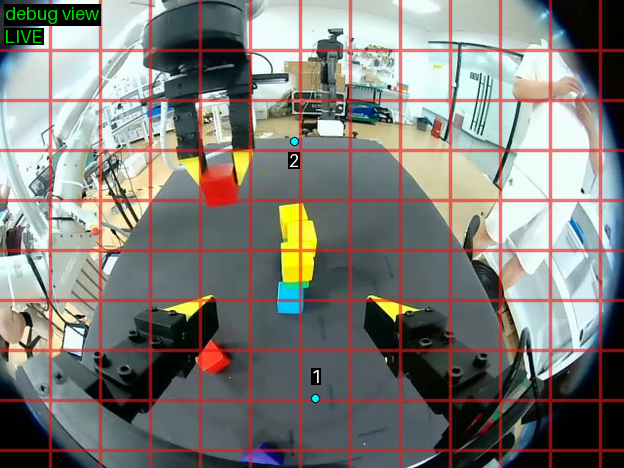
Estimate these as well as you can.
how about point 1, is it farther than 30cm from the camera no
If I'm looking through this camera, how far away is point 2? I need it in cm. Seen from the camera, point 2 lies at a depth of 64.0cm.
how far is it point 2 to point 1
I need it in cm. The estimated distance from point 1 to point 2 is 66.5cm.
